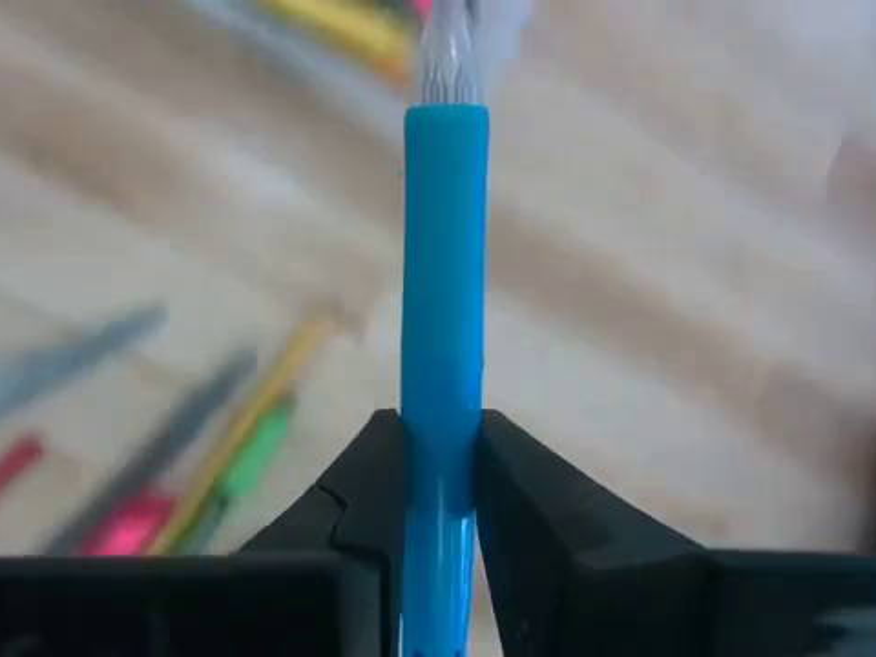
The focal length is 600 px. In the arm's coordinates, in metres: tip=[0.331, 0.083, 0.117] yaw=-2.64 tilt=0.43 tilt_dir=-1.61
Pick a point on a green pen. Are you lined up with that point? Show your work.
Green pen: at (241, 475)
Spot straight below the gripper: (325, 381)
Gap right in the image ≈ -0.032 m
Gap up in the image ≈ -0.034 m
Image right, in the arm's axes = (cos(yaw), sin(yaw)) = (cos(-2.64), sin(-2.64)) = (-0.877, -0.481)
Image up, in the arm's axes = (-sin(yaw), cos(yaw)) = (0.481, -0.877)
Move = gap right * image right + gap up * image up = -0.032 * (-0.877, -0.481) + (-0.034) * (0.481, -0.877) = (0.012, 0.045) m
New position = tip + move = (0.331, 0.083) + (0.012, 0.045) = (0.343, 0.128) m
Length of the move = sqrt(0.012^2 + 0.045^2) = 0.047 m
Lined up (within 0.02 m)? 0.047 >= 0.02, so no
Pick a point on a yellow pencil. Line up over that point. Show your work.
Yellow pencil: at (314, 329)
Spot straight below the gripper: (325, 381)
Gap right in the image ≈ -0.004 m
Gap up in the image ≈ 0.022 m
Image right, in the arm's axes = (cos(yaw), sin(yaw)) = (cos(-2.64), sin(-2.64)) = (-0.877, -0.481)
Image up, in the arm's axes = (-sin(yaw), cos(yaw)) = (0.481, -0.877)
Move = gap right * image right + gap up * image up = -0.004 * (-0.877, -0.481) + 0.022 * (0.481, -0.877) = (0.014, -0.017) m
New position = tip + move = (0.331, 0.083) + (0.014, -0.017) = (0.345, 0.066) m
Length of the move = sqrt(0.014^2 + (-0.017)^2) = 0.022 m
Lined up before the move (within 0.02 m)? 0.022 >= 0.02, so no
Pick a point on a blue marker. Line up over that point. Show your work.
Blue marker: at (444, 126)
Spot straight below the gripper: (325, 381)
Gap right in the image ≈ -0.004 m
Gap up in the image ≈ 0.050 m
Image right, in the arm's axes = (cos(yaw), sin(yaw)) = (cos(-2.64), sin(-2.64)) = (-0.877, -0.481)
Image up, in the arm's axes = (-sin(yaw), cos(yaw)) = (0.481, -0.877)
Move = gap right * image right + gap up * image up = -0.004 * (-0.877, -0.481) + 0.050 * (0.481, -0.877) = (0.028, -0.042) m
New position = tip + move = (0.331, 0.083) + (0.028, -0.042) = (0.359, 0.041) m
Length of the move = sqrt(0.028^2 + (-0.042)^2) = 0.050 m
Lined up before the move (within 0.02 m)? 0.050 >= 0.02, so no
